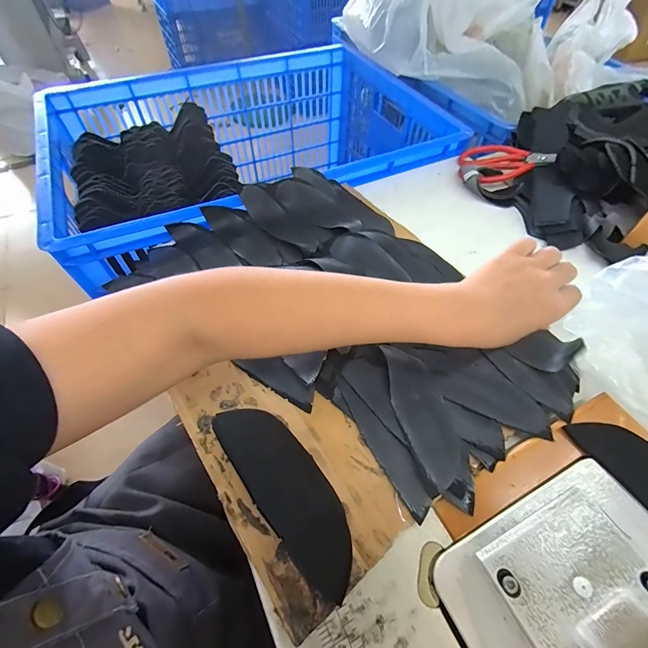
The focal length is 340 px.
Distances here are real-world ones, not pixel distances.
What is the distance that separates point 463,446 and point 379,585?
0.130 meters

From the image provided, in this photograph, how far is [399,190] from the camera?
0.544 metres

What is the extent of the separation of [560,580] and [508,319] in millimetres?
189

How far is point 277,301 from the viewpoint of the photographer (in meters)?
0.240

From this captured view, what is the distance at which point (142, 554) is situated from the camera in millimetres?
345

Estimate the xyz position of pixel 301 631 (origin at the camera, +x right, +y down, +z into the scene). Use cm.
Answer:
(-1.6, 21.5, 23.7)

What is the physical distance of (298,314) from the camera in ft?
0.807

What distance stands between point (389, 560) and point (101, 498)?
36.2 cm

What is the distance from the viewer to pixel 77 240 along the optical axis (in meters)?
0.406

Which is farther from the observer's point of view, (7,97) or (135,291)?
(7,97)

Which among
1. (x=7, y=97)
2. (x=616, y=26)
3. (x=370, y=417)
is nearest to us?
(x=370, y=417)

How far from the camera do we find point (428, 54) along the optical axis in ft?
2.209

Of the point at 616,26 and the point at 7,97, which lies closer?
the point at 616,26

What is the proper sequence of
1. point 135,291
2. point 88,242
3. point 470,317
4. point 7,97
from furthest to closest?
1. point 7,97
2. point 88,242
3. point 470,317
4. point 135,291

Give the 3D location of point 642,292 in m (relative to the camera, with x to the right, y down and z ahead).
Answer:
(0.279, -0.027, 0.297)

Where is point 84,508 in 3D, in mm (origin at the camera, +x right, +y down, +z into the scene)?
(-295, 228, 416)

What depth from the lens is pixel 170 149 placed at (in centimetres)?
71.0

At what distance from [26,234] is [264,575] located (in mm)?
2251

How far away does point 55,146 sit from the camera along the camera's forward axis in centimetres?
57.1

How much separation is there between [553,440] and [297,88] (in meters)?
0.901

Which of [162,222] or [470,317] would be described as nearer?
[470,317]

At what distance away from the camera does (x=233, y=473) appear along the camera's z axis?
0.293m

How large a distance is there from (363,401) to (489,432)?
0.117 m
